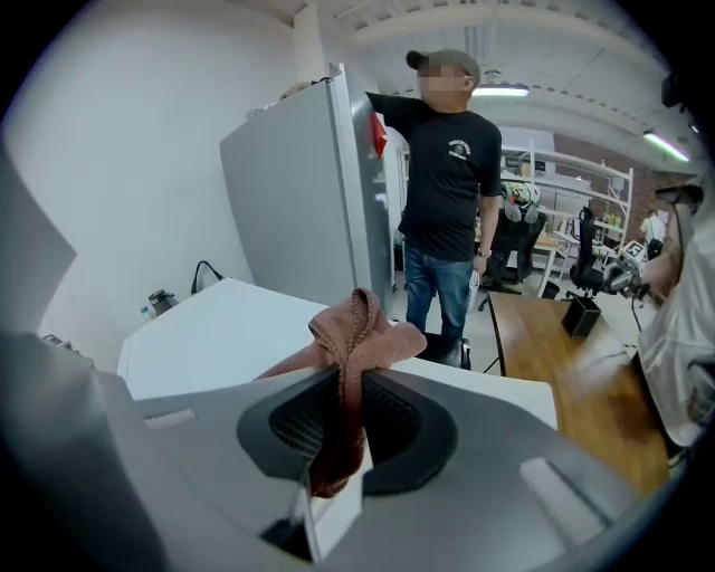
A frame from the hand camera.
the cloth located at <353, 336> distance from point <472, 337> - 155 cm
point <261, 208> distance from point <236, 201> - 15 cm
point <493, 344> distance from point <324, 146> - 167 cm
